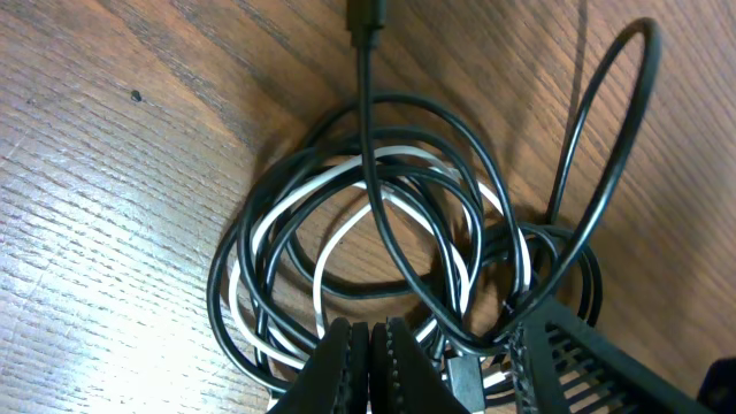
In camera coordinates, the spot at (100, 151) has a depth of 12.2 cm.
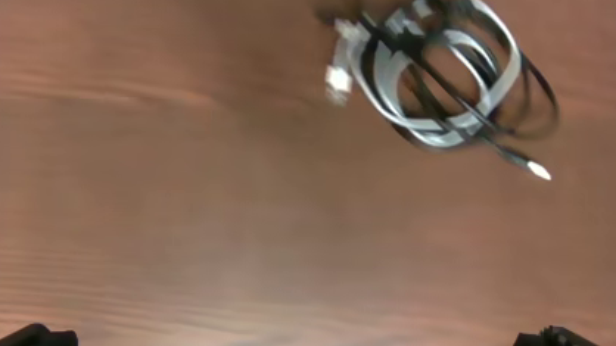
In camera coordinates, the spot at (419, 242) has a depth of 38.3 cm.
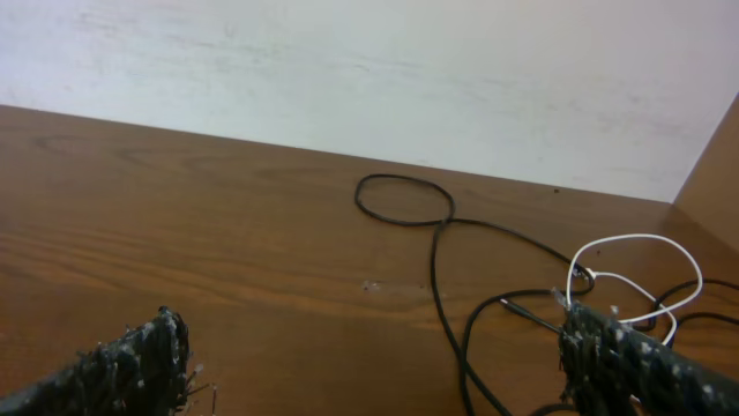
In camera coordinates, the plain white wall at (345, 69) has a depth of 55.5 cm.
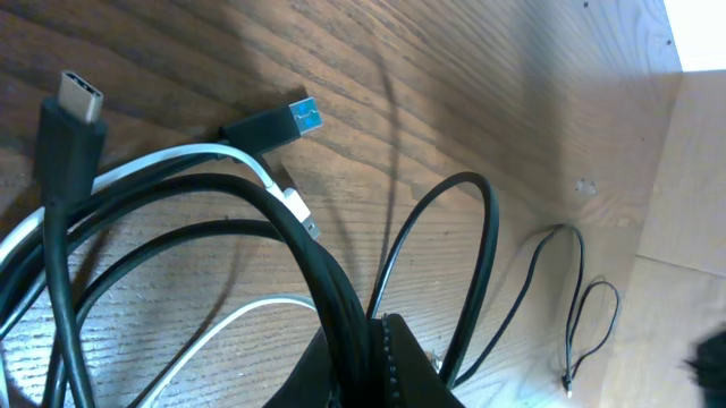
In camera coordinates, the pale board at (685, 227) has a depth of 76.9 cm.
